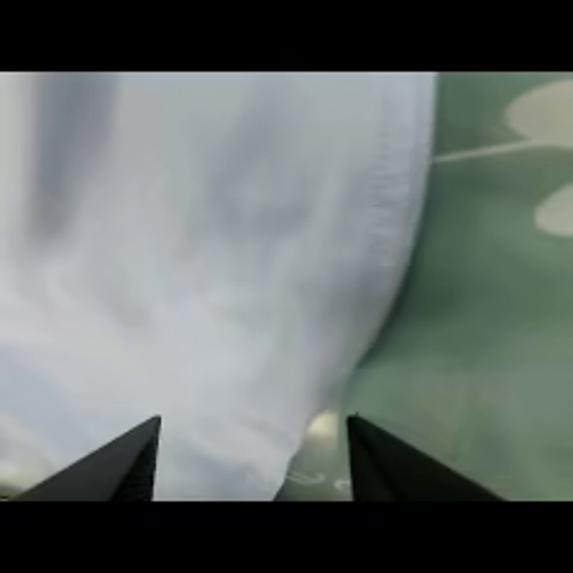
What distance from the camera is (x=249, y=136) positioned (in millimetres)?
145

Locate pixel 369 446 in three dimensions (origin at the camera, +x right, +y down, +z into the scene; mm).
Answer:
(35, 37, 170)

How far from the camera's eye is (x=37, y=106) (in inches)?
6.58

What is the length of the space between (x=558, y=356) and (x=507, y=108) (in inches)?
2.73

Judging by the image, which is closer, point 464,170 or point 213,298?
point 464,170

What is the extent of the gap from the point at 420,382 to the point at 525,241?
0.195 feet

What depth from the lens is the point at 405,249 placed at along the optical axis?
0.149 meters

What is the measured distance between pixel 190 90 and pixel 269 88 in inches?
0.84

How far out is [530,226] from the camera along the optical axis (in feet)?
0.434

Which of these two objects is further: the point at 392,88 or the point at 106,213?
the point at 106,213

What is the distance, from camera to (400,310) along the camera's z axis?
164mm

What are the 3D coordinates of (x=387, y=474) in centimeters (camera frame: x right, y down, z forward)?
(3.7, 4.2, 15.7)

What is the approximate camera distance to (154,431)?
0.185 m

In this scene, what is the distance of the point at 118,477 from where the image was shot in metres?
0.151

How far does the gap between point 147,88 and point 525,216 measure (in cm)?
9.6

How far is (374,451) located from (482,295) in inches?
2.06

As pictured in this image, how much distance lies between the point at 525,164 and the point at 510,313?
42 mm

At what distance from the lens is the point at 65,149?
174 mm

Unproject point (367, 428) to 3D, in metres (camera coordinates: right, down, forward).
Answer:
(0.037, 0.034, 0.181)

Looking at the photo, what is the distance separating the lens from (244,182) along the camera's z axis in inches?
6.11
